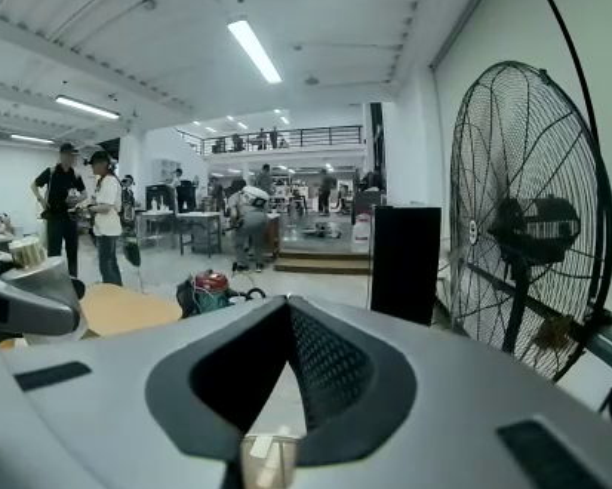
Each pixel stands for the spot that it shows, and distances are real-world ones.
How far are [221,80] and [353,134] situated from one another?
2.97 metres

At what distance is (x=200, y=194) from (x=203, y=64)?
264.8 centimetres

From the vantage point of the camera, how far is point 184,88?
8.692 feet

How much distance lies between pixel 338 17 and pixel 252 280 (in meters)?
3.41

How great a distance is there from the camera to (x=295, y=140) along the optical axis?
4355 millimetres

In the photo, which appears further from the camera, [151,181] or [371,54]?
[151,181]

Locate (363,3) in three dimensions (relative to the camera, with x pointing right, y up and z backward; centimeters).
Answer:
(68.2, 239.7, -141.3)

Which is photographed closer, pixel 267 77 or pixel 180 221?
pixel 267 77

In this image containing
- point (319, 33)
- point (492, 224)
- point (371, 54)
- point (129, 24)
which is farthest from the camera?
point (371, 54)

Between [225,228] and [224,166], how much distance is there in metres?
1.34

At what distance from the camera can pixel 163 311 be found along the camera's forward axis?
122.0 centimetres

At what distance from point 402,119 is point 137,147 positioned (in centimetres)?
502.4

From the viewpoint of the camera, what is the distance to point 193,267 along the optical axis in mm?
3230

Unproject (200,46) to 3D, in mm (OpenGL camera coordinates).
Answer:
(-1245, 2279, -1769)

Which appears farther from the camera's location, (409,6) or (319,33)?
(319,33)

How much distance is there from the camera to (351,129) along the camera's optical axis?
4391 mm

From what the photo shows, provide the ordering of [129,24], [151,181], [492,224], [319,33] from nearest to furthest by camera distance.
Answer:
[492,224] < [129,24] < [319,33] < [151,181]

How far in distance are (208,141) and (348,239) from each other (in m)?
3.57

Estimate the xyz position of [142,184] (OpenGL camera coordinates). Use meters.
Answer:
(-3.209, 1.034, -3.600)

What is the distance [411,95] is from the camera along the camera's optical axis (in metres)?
2.60

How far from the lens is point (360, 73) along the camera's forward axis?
9.685 feet

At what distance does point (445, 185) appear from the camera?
246.5cm

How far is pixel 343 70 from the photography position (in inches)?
111.25
